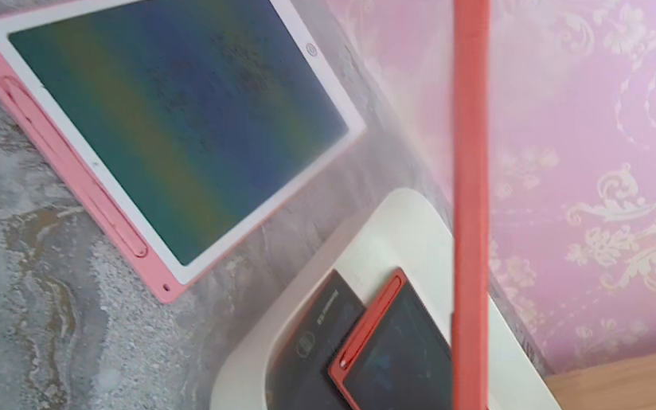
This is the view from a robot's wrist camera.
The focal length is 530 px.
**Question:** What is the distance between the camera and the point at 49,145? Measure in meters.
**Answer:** 0.377 meters

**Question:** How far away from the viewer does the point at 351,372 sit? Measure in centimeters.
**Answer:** 46.0 centimeters

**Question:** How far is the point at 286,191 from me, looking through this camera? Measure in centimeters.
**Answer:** 49.0 centimeters

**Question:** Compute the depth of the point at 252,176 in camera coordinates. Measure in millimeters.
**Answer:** 472 millimeters

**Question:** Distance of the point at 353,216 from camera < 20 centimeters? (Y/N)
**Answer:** N

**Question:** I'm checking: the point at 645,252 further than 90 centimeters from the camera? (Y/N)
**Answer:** N

